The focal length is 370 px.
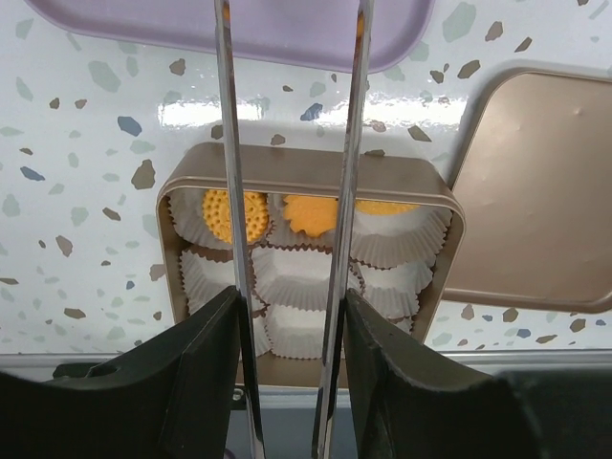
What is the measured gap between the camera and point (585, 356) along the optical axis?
37.5cm

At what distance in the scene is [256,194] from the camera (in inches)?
9.92

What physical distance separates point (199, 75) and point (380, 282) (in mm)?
193

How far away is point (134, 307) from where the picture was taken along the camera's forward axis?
1.106 ft

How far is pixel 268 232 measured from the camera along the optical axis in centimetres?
26.6

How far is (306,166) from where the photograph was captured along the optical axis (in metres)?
0.233

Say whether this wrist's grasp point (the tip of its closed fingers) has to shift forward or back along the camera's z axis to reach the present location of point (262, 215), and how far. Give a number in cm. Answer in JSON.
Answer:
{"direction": "forward", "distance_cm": 10.6}

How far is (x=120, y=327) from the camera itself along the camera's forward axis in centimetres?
35.2

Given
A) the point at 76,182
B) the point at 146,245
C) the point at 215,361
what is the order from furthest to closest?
the point at 146,245
the point at 76,182
the point at 215,361

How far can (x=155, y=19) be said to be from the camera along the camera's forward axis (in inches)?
8.16

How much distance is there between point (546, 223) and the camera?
0.940ft

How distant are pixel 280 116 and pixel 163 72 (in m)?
0.075

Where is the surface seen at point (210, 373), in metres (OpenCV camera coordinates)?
(-0.025, 0.035, 0.093)

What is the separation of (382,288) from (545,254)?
14.0 centimetres

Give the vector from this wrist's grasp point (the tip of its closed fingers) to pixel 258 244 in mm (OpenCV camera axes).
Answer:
(-31, -16, 123)

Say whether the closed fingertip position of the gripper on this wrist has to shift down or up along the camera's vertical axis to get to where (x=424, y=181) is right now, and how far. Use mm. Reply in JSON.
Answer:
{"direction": "up", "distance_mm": 56}

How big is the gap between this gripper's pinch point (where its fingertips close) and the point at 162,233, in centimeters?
11.5

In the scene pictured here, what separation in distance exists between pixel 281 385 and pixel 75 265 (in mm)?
201

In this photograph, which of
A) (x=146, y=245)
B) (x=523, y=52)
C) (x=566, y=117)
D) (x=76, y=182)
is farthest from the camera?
(x=146, y=245)

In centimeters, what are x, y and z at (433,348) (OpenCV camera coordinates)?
(12.2, 11.6, 37.2)

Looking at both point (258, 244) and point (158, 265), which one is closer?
point (258, 244)

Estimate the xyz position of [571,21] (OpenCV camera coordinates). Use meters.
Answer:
(0.148, -0.121, 0.211)

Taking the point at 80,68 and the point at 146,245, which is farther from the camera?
the point at 146,245

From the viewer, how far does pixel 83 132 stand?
9.70 inches

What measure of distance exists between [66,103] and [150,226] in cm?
9.9

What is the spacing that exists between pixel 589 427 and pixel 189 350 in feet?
0.242
